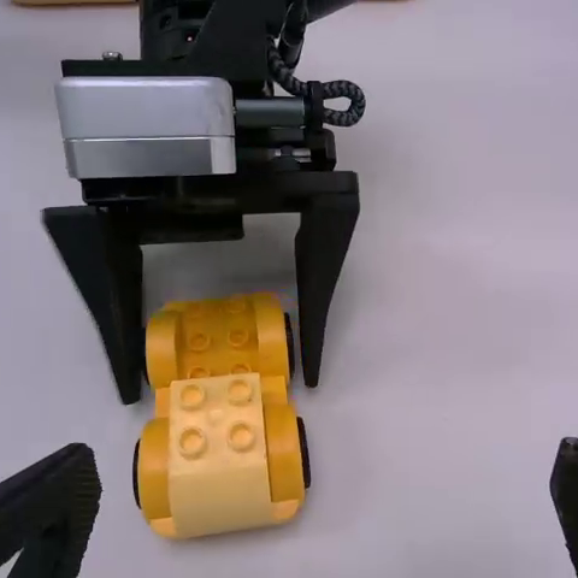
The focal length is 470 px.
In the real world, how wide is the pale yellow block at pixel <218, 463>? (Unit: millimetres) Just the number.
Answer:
32
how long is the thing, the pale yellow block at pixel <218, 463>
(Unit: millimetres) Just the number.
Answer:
52
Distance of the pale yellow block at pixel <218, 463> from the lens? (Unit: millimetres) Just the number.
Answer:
155
